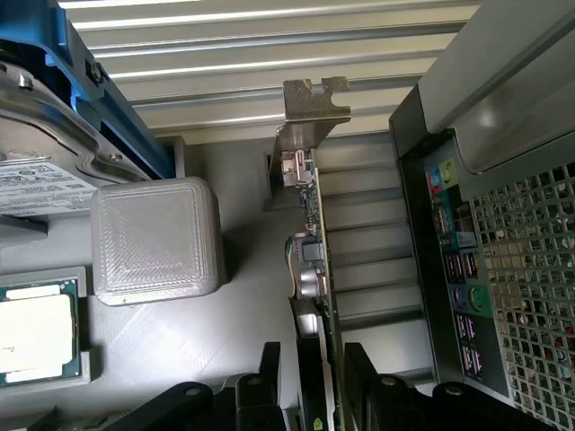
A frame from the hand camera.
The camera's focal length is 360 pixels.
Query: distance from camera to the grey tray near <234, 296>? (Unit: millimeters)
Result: 216 mm.
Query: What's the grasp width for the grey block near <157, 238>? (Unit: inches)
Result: 1.1 in.
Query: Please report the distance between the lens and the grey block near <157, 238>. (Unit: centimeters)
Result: 7.9 cm.
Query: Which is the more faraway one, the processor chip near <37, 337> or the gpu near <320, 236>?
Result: The processor chip.
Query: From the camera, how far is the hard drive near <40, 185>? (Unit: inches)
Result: 5.6 in.
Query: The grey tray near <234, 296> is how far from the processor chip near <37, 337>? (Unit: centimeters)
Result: 10.9 cm.
